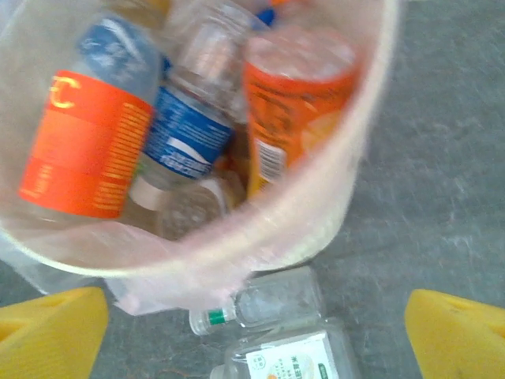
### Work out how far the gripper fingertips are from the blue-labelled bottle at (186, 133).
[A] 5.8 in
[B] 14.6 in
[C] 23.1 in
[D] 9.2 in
A

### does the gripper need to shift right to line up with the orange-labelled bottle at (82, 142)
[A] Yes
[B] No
B

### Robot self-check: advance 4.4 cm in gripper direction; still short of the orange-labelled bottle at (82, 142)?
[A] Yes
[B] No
A

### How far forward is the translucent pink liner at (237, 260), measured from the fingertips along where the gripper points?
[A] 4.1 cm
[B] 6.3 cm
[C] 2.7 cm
A

